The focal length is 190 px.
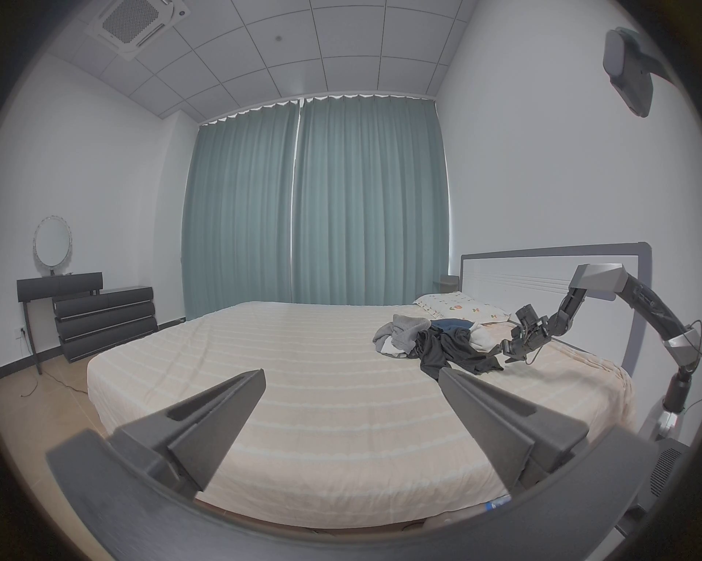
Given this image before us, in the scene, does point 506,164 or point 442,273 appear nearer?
point 506,164

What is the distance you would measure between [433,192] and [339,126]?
4.374 ft

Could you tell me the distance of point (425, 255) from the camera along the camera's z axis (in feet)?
6.370

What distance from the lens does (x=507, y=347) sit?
0.455 metres

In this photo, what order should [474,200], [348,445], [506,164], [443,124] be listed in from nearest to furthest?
[348,445] < [506,164] < [474,200] < [443,124]

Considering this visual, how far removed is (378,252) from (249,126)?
236.2cm

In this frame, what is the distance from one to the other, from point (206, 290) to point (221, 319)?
4.739 ft

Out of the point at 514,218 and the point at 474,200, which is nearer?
the point at 514,218

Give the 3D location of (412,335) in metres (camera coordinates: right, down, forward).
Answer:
(0.246, 0.215, 0.706)

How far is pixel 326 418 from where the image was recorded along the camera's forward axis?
0.382 meters

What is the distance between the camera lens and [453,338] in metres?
0.669

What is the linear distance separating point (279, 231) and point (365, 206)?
0.965 metres

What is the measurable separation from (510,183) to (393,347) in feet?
4.089

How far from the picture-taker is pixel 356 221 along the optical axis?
1919 mm

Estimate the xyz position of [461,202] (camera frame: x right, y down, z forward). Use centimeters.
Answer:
(106.8, -75.2, 158.4)

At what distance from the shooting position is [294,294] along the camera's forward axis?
200.7 centimetres

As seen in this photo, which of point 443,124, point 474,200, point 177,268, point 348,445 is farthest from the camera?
point 177,268

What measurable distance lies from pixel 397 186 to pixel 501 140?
3.691 feet

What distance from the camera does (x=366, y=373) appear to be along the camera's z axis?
583 millimetres

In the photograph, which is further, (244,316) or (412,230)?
(412,230)

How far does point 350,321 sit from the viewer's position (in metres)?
1.191

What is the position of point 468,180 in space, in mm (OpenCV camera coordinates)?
(1064, -906, 1415)

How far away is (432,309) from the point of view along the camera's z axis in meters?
1.293
